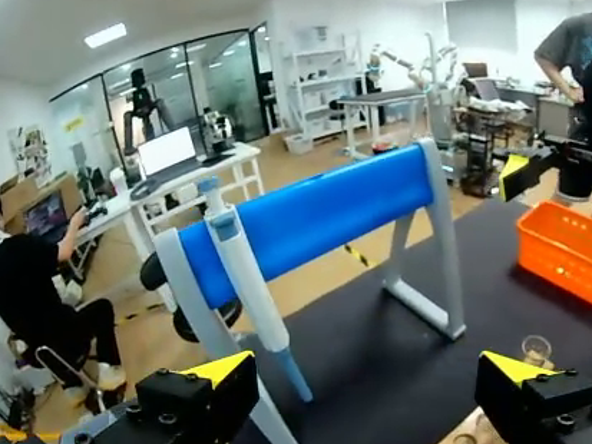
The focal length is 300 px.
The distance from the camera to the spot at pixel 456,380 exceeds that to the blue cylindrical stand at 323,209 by four centimetres.
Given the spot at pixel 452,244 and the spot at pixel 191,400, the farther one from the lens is the spot at pixel 452,244.
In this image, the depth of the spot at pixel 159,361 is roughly one hundred forty-six centimetres.
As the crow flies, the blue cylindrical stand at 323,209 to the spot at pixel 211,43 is five hundred seventy-nine centimetres.
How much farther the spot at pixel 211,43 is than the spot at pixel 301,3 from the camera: eighty-nine centimetres.
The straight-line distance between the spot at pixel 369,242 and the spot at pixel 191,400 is two hundred six centimetres.
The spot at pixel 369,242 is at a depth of two hundred five centimetres.
